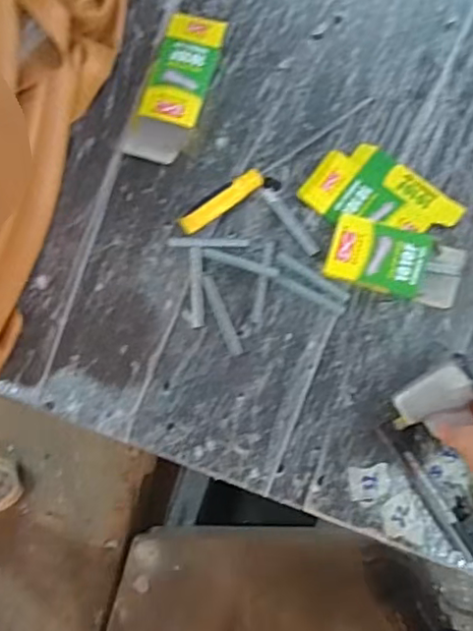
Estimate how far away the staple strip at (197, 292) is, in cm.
78.7
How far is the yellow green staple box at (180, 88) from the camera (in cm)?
80.5
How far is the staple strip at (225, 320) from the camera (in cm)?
77.7
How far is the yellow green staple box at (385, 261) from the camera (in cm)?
73.6
